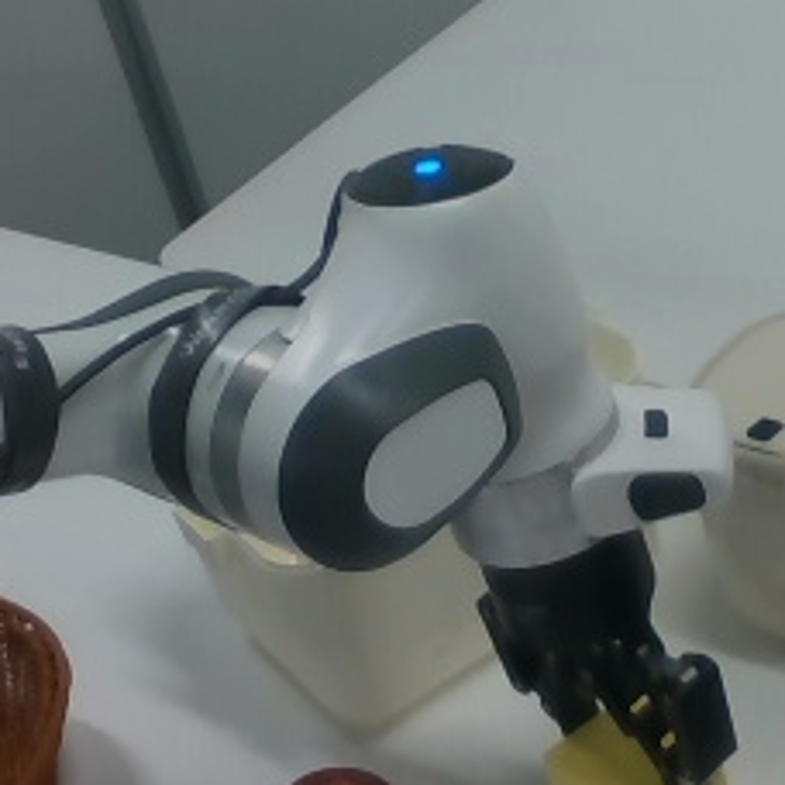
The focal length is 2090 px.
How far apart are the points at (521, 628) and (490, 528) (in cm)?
6.6
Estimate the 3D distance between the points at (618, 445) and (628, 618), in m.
0.090
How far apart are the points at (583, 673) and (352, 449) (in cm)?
22.1
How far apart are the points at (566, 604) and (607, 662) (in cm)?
4.9
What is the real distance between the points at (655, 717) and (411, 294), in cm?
26.3
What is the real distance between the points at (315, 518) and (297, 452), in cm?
2.7
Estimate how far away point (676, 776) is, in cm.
96.8
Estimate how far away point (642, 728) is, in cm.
95.3
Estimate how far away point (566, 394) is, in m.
0.869
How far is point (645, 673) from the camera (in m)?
0.940
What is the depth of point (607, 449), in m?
0.885
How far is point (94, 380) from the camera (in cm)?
84.8
